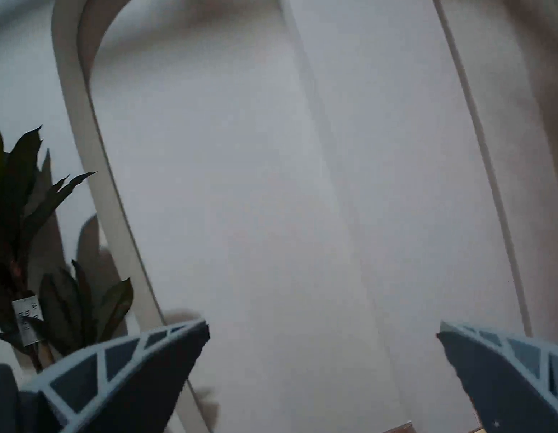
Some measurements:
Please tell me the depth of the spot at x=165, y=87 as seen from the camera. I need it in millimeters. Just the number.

1340

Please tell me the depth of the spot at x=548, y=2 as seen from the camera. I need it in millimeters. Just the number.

1327

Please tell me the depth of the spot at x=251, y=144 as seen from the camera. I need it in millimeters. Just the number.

1336

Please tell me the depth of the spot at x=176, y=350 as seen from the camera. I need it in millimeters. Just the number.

94

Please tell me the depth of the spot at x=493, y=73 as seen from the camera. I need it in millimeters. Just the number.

1340

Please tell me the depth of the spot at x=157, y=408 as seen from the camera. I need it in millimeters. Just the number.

85

